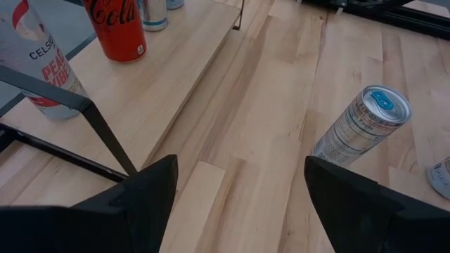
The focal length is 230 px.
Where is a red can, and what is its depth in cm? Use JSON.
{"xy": [113, 14], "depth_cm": 29.0}
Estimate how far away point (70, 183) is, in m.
0.29
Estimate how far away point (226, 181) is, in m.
0.32
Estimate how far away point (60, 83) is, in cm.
25.5
